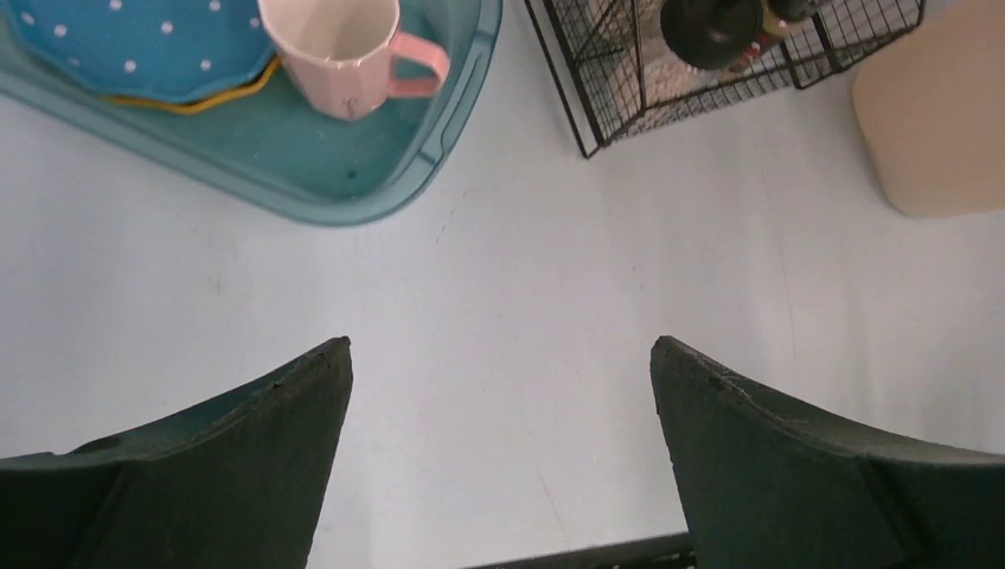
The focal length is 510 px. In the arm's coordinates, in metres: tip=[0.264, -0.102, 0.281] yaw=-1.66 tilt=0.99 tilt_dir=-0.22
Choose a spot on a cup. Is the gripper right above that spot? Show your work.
Cup: at (340, 38)
Spot straight below the gripper: (440, 343)
Error right in the image ≈ -0.075 m
Error up in the image ≈ 0.209 m
Image right, in the arm's axes = (cos(yaw), sin(yaw)) = (cos(-1.66), sin(-1.66)) = (-0.089, -0.996)
Image up, in the arm's axes = (-sin(yaw), cos(yaw)) = (0.996, -0.089)
Move = error right × image right + error up × image up = -0.075 × (-0.089, -0.996) + 0.209 × (0.996, -0.089) = (0.215, 0.056) m
New position = tip + move = (0.264, -0.102) + (0.215, 0.056) = (0.479, -0.046) m
Length of the move = √(0.215² + 0.056²) = 0.222 m
Lined up (within 0.02 m)? 0.222 ≥ 0.02, so no
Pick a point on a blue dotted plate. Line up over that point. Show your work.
Blue dotted plate: at (161, 50)
Spot straight below the gripper: (440, 343)
Error right in the image ≈ -0.204 m
Error up in the image ≈ 0.211 m
Image right, in the arm's axes = (cos(yaw), sin(yaw)) = (cos(-1.66), sin(-1.66)) = (-0.089, -0.996)
Image up, in the arm's axes = (-sin(yaw), cos(yaw)) = (0.996, -0.089)
Move = error right × image right + error up × image up = -0.204 × (-0.089, -0.996) + 0.211 × (0.996, -0.089) = (0.228, 0.184) m
New position = tip + move = (0.264, -0.102) + (0.228, 0.184) = (0.492, 0.082) m
Length of the move = √(0.228² + 0.184²) = 0.293 m
Lined up to begin with (within 0.02 m)? 0.293 ≥ 0.02, so no
